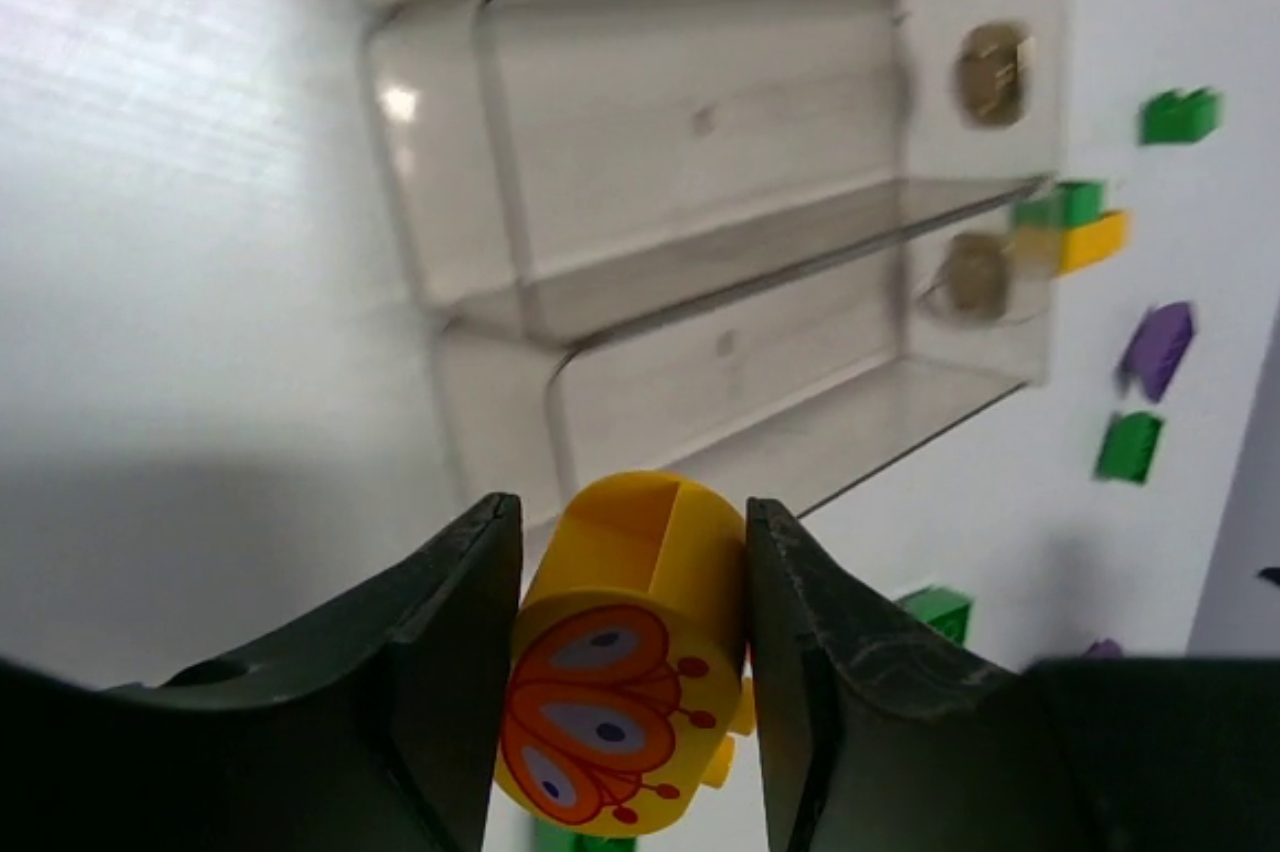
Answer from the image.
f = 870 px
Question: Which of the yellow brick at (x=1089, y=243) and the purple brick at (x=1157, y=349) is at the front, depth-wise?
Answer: the yellow brick

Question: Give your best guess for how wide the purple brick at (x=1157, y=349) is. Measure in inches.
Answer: approximately 1.4 in

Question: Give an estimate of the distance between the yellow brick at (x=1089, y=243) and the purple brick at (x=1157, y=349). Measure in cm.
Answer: approximately 16.6 cm

